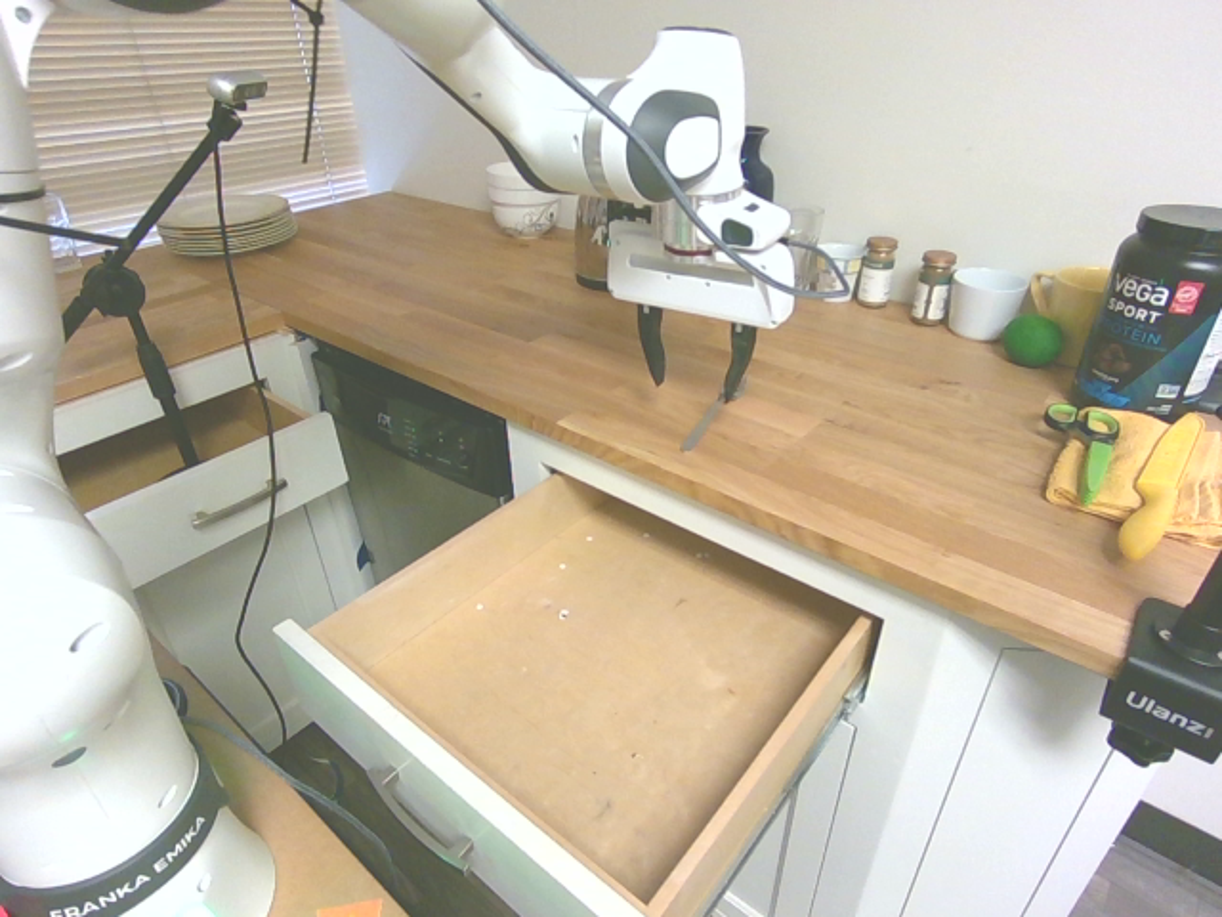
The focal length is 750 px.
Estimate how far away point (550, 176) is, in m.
0.648
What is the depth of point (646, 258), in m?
0.758
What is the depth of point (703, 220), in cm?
67.6
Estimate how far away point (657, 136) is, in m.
0.571
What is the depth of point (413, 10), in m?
0.418
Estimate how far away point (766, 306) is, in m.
0.705
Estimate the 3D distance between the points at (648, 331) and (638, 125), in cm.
26.6
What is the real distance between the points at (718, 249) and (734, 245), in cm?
2.0
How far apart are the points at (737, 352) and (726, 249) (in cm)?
11.1
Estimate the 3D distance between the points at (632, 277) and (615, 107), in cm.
21.6
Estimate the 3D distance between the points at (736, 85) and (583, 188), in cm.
15.6
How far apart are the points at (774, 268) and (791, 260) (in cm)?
3.3
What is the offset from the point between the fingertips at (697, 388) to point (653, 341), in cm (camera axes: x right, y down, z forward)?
-4.9, -5.1, -1.2
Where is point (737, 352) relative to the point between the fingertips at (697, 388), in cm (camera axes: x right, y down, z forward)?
3.3, -3.1, -6.5
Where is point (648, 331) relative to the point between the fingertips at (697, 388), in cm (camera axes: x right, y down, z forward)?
-5.5, -6.1, -1.4
